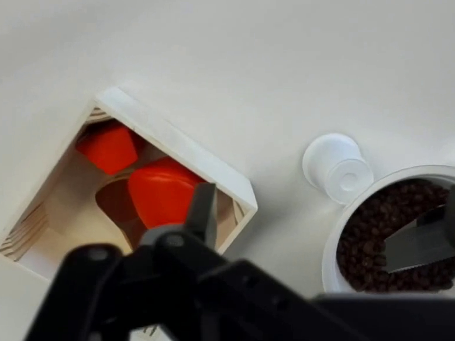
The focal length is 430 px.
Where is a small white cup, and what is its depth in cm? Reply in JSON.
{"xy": [336, 166], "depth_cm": 31.2}
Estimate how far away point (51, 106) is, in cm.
32.9
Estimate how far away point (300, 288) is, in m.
0.39
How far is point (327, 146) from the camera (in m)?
0.34
